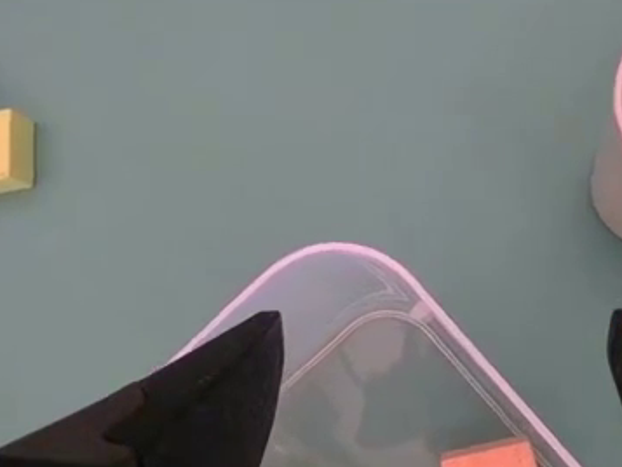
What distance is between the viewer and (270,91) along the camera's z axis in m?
0.241

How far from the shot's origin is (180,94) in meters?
0.253

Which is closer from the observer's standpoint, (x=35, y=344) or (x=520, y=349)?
(x=520, y=349)

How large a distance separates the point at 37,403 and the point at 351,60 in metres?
0.191

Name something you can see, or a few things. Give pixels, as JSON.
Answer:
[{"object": "clear tray", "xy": [352, 269]}]

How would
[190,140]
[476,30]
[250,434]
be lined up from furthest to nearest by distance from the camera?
[190,140] > [476,30] > [250,434]

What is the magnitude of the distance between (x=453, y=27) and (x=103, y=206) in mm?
165

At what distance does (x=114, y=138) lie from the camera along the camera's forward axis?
259 millimetres

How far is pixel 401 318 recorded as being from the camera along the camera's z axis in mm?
209

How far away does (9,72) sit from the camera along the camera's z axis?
0.281m

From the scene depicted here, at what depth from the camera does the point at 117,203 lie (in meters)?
0.253

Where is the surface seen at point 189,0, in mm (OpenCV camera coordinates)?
(-53, -103, 260)

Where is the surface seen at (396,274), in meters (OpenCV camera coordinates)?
(0.020, 0.010, 0.131)

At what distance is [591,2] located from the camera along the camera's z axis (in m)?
0.208

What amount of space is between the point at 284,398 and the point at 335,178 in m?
0.087

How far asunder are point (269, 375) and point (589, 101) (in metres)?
0.170

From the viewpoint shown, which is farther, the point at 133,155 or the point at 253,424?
the point at 133,155

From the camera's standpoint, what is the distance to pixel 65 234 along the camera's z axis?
25.7 cm
